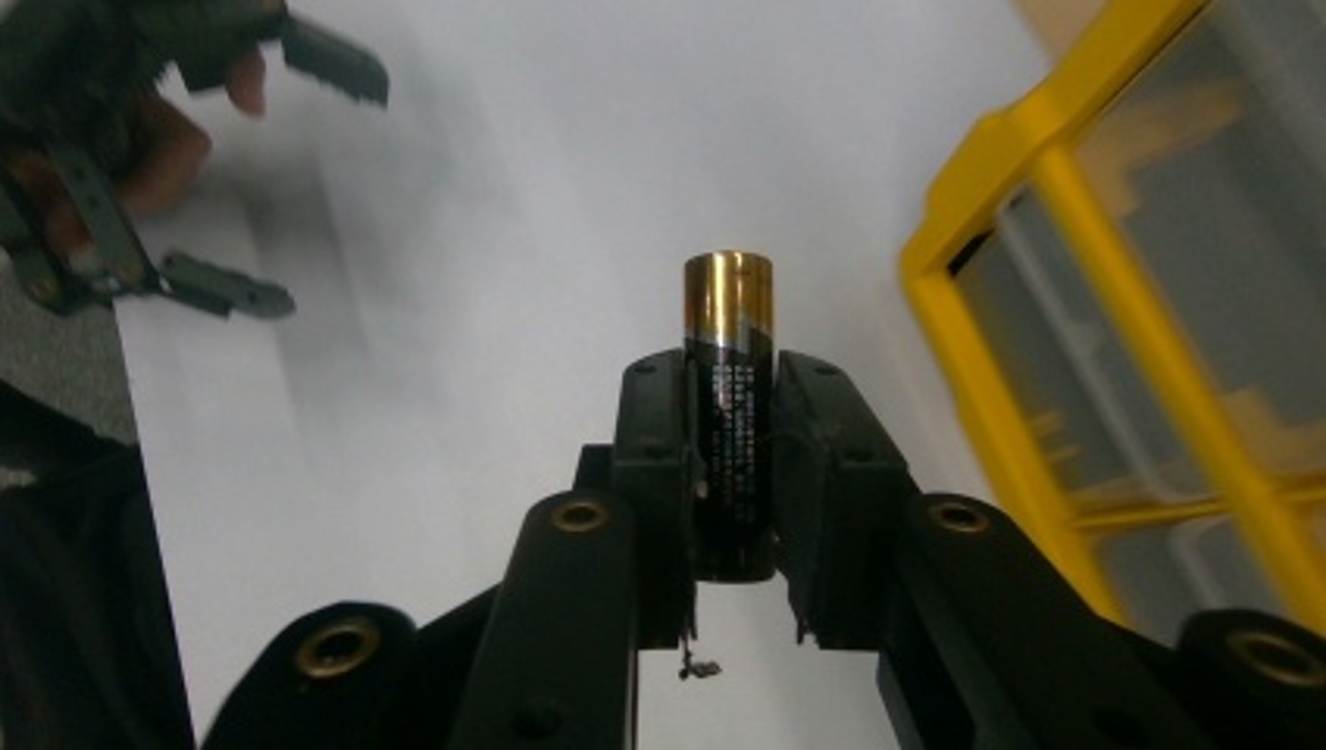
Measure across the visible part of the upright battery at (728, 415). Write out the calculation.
Actual size ≈ 4.7 cm
Edge pixels: (728, 251), (728, 579)
Size in the image = 579 - 251 = 328 px
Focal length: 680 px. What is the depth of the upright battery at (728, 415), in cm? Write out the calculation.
Depth = focal length · actual size / size in the image = 680 · 4.7 / 328 = 9.7 cm
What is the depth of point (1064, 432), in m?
0.265
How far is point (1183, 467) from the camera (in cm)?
20.5
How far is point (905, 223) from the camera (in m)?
0.344
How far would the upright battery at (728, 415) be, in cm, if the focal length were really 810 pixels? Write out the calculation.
Depth = focal length · actual size / size in the image = 810 · 4.7 / 328 = 11.6 cm
